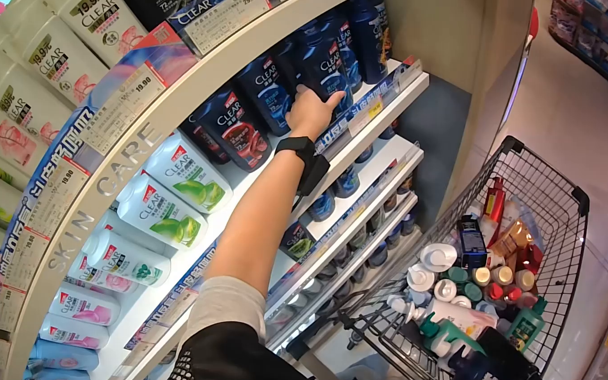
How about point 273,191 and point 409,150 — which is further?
point 409,150

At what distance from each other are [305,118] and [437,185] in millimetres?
722

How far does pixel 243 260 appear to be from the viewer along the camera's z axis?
273 millimetres

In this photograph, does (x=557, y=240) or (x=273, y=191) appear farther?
(x=557, y=240)

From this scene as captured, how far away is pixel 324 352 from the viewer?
129.0 centimetres

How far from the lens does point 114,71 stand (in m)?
0.196

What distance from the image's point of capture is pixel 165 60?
0.221 metres

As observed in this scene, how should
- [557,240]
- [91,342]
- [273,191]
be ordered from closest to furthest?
[273,191] < [91,342] < [557,240]

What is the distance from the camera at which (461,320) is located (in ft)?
1.752

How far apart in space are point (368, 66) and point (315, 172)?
0.302 meters

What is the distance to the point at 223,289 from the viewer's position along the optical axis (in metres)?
0.243

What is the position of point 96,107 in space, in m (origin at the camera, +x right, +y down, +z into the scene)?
(-0.191, -0.085, 0.195)

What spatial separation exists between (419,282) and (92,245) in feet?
2.328

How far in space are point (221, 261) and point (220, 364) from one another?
11.5cm

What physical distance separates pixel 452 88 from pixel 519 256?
514mm

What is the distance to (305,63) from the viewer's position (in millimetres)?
420

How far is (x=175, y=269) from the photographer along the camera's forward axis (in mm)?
500

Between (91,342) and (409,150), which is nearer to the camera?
(91,342)

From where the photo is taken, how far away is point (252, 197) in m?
0.319

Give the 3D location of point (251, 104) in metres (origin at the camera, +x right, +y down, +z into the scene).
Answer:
(-0.097, -0.161, 0.491)

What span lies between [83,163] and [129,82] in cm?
9.3

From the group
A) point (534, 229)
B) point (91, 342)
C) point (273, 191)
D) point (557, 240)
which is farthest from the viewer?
point (534, 229)

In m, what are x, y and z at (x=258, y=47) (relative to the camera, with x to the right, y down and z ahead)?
(-0.046, -0.151, 0.258)
